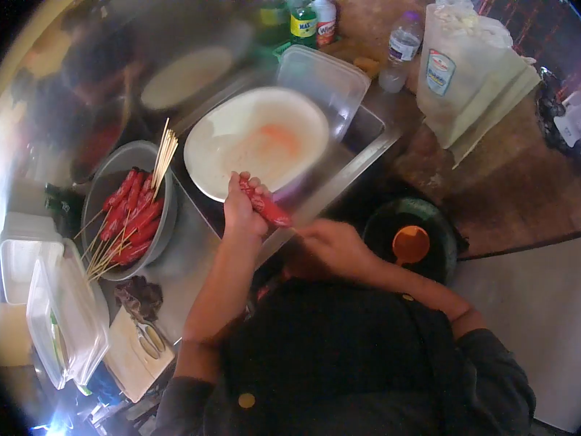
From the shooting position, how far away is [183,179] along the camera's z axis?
1.687 ft

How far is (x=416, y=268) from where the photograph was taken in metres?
0.897

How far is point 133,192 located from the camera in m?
0.456

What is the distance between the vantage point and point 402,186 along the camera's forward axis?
85.1 cm

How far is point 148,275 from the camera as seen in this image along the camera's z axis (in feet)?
1.565

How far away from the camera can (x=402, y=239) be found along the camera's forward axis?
0.897 meters

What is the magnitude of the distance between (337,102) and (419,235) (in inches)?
27.01

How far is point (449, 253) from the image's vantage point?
768mm

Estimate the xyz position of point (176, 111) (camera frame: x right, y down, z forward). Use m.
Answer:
(-0.354, -0.323, 0.563)

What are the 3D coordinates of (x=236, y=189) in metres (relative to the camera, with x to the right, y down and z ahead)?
(-0.088, -0.045, 0.351)

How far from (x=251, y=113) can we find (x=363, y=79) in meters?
0.312

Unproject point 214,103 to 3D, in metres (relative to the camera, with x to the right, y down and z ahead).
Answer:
(-0.227, -0.333, 0.569)

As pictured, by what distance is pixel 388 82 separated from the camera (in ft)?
1.706

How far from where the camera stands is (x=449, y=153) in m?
0.597

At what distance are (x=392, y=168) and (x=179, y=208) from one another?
30.67 inches
